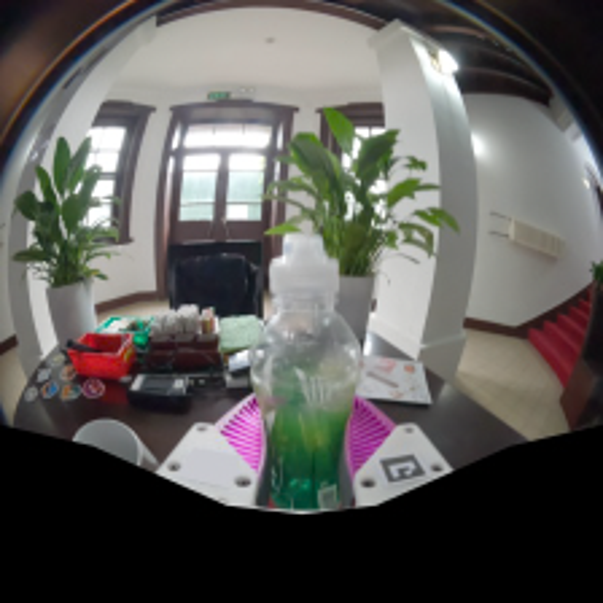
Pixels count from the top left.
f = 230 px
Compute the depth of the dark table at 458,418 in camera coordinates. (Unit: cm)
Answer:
27.2
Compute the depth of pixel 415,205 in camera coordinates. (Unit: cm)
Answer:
105.3
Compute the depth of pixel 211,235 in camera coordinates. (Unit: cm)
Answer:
341.6
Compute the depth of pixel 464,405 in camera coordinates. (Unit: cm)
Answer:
30.0
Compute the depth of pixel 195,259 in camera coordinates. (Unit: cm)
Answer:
85.1
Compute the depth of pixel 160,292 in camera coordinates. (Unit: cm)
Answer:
315.5
